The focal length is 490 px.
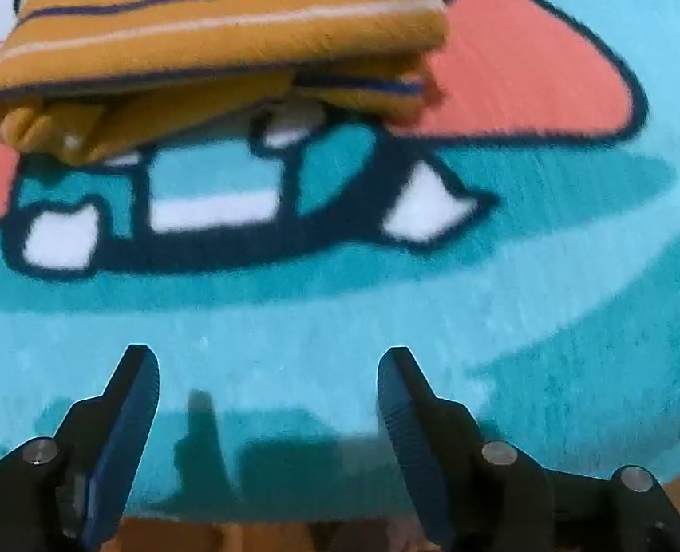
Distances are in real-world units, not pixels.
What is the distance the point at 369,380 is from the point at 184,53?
0.424 ft

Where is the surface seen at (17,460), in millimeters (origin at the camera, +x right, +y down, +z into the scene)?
(-54, 34, 67)

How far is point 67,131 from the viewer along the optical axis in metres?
0.170

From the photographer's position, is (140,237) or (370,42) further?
(140,237)

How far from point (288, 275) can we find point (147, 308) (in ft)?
0.174

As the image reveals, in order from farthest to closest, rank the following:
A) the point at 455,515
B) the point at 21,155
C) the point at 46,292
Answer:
the point at 21,155, the point at 46,292, the point at 455,515

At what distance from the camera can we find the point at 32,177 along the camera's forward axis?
0.620 feet

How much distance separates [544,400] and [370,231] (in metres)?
0.087

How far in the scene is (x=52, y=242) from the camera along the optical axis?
0.585 ft

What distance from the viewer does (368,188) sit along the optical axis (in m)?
0.184

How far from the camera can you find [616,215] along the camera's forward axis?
0.580 feet

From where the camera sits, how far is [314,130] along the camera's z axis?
0.193m

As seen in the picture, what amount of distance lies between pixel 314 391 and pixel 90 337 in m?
0.085

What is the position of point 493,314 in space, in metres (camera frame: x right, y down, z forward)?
(0.054, 0.014, 0.166)

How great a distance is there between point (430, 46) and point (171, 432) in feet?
0.535

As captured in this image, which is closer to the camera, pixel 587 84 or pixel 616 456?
pixel 616 456

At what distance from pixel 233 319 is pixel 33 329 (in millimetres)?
83

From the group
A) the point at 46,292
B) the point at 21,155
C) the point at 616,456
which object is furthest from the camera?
the point at 21,155

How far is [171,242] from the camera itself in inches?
6.98

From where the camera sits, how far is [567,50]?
0.206 metres

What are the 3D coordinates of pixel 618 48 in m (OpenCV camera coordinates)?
(0.151, -0.112, 0.207)

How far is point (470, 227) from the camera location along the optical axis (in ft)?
0.581

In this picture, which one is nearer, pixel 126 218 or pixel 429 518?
pixel 429 518
